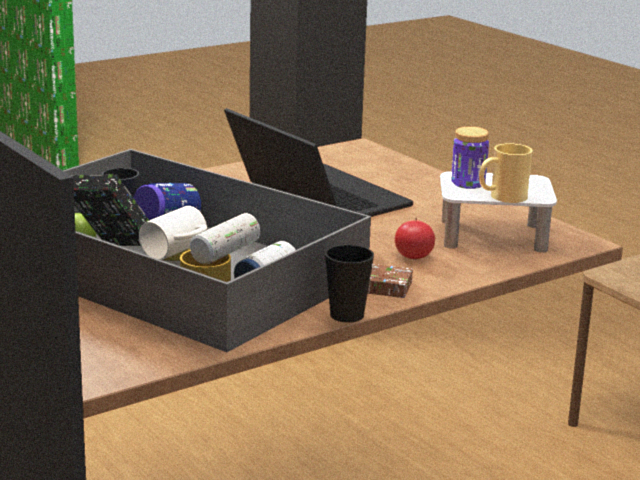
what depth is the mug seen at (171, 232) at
~2.31m.
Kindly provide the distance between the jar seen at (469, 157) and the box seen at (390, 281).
~0.36m.
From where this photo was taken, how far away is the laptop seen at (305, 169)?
~2.61m.
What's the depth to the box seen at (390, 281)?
~2.31m.
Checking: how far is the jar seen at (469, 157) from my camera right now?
~2.53m.
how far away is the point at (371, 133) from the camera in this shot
~6.13m.
